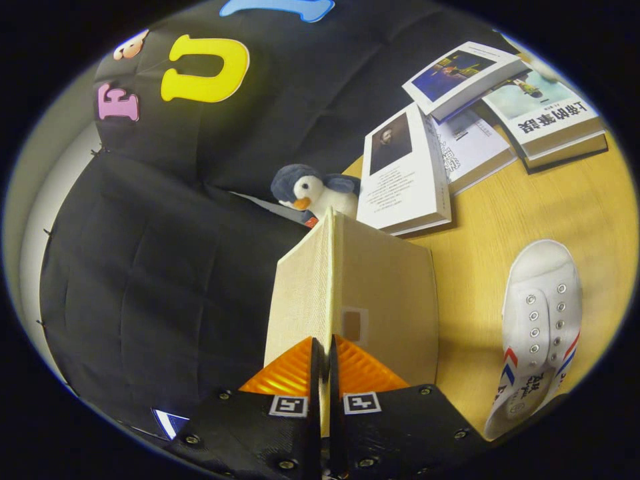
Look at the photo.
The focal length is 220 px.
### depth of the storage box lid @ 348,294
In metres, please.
Roughly 0.167 metres.

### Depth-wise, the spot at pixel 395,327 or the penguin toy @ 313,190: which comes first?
I'd say the spot at pixel 395,327.

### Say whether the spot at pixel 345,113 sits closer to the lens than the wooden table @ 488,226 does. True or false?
False.

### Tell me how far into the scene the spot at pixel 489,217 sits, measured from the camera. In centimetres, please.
Around 21.6 centimetres.

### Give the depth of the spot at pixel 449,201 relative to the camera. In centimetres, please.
I'd say 24.0 centimetres.

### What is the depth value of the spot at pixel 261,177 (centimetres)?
I'd say 88.2 centimetres.

